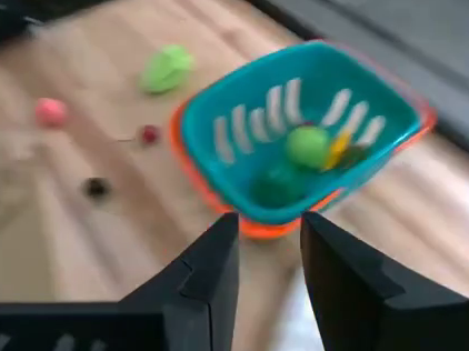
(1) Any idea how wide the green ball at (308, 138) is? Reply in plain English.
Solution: Width-wise, the green ball at (308, 138) comes in at 4.6 centimeters.
